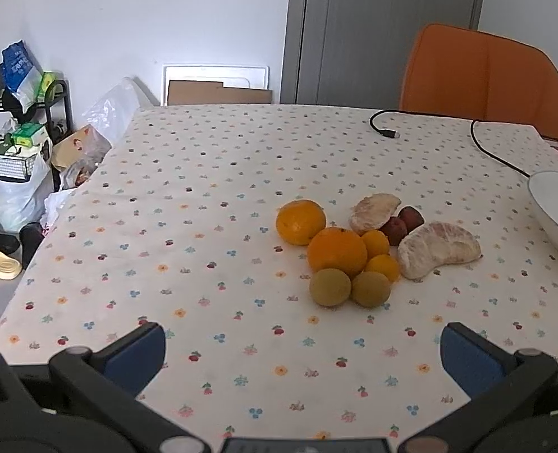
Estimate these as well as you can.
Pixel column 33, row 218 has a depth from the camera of 152.6 cm.
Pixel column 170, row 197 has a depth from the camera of 39.1 cm.
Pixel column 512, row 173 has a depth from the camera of 49.5 cm.
